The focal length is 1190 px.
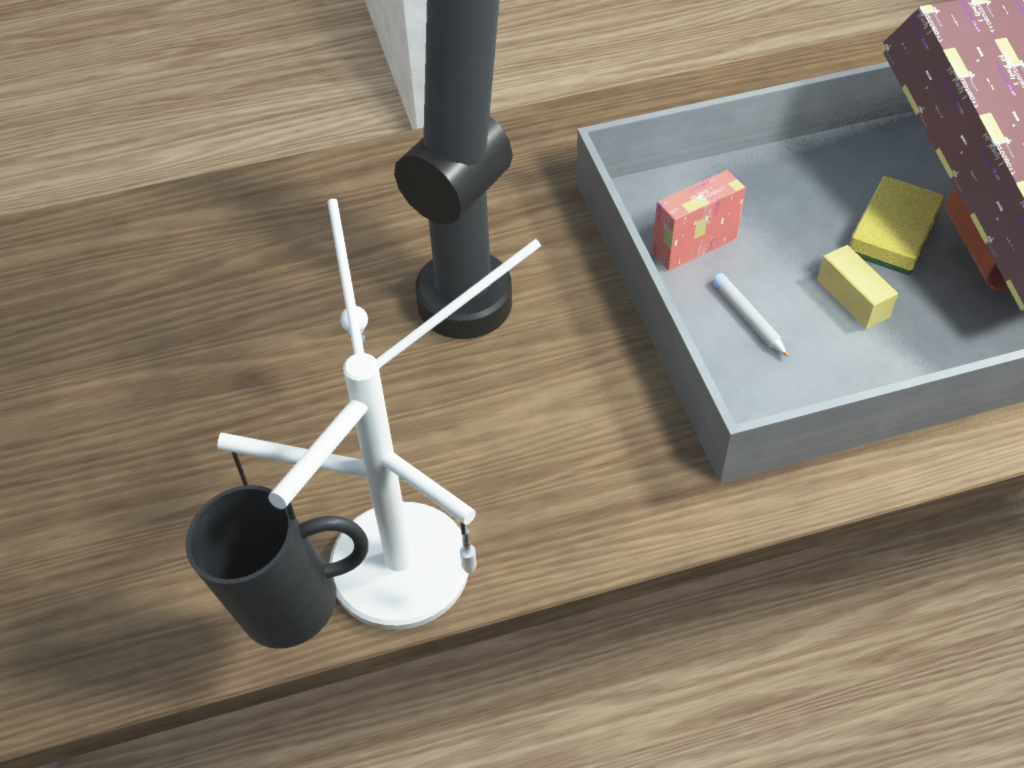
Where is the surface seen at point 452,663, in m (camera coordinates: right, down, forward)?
(-0.085, 0.401, 1.711)

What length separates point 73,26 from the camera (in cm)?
265.5

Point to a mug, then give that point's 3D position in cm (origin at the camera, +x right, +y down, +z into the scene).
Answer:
[286, 583], at (-14.4, 12.8, 76.3)

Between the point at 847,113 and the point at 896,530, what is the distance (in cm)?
77.0

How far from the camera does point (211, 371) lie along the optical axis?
44.60 inches

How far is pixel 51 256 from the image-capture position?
1.230 metres

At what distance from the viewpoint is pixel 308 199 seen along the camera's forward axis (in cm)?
127.3

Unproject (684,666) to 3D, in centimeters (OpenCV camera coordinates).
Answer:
(24.6, 40.3, 170.1)

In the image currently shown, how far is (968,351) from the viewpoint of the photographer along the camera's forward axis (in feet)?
3.685

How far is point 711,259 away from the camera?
1.202 meters

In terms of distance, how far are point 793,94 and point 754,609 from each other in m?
0.808

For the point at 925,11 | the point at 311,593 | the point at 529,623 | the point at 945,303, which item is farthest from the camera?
the point at 945,303

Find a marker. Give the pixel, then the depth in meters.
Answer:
(749, 313), 1.141 meters

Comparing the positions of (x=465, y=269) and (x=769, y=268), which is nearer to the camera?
(x=465, y=269)

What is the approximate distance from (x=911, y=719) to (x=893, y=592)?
19.5 cm

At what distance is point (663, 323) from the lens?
43.01 inches

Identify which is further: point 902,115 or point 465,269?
point 902,115

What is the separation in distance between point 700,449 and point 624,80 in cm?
159.2

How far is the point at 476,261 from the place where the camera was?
1.095 metres
